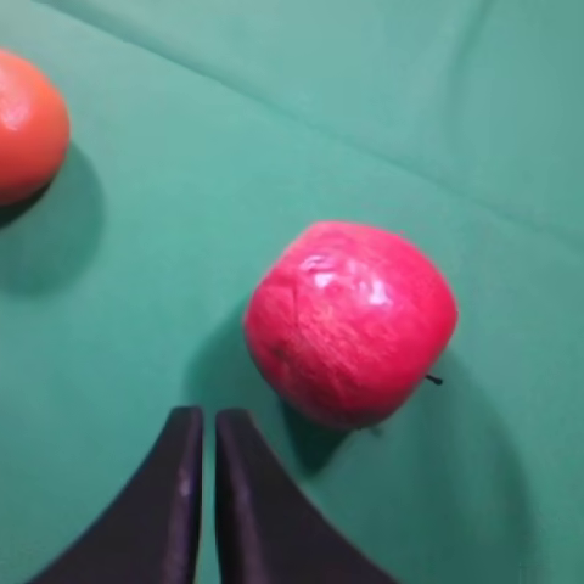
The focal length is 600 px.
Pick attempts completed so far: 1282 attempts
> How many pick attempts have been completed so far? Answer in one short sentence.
1282 pick attempts have been completed so far.
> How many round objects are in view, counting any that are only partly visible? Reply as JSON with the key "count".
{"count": 2}
> Which is closer to where the photo was taken from, the apple at pixel (351, 321) or the green tablecloth at pixel (183, 159)?
the apple
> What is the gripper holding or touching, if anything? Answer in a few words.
Nothing that can be seen.
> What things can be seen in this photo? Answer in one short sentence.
A pinkish-red apple, part of a round orange-red object, a green cloth-like surface and two dark gripper fingers are in view.
